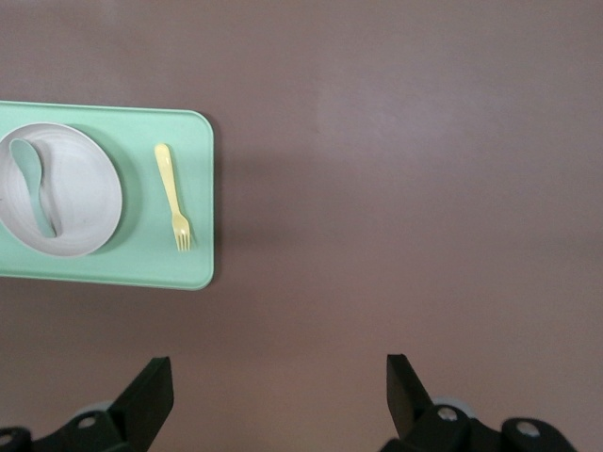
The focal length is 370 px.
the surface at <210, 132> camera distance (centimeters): 51.0
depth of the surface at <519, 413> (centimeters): 59.5
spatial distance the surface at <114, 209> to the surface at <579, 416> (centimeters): 81.0
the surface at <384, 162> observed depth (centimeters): 51.4
